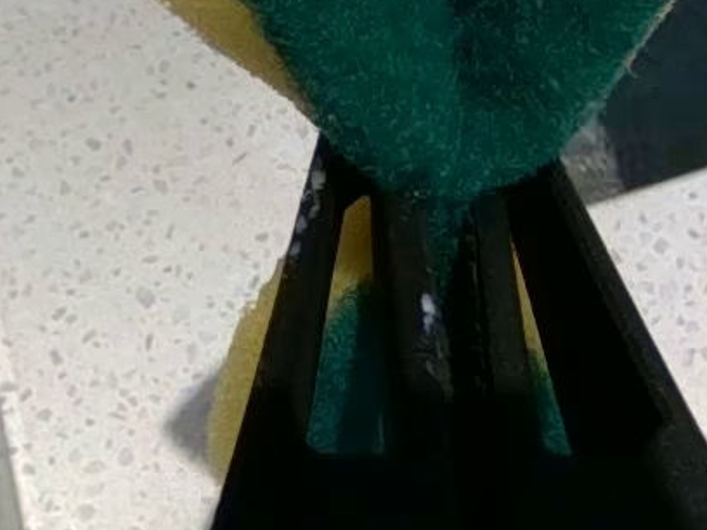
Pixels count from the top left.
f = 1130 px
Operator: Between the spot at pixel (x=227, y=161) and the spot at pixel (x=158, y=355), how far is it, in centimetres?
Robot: 6.2
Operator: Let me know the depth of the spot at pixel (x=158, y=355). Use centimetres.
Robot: 31.1
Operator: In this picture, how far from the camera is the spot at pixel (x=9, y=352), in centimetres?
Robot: 31.1
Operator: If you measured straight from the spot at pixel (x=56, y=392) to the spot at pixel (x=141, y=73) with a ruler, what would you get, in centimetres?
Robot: 10.2
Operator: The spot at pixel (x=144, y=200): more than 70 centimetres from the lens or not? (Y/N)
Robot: N
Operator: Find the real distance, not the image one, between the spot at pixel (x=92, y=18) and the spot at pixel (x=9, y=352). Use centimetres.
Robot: 11.1
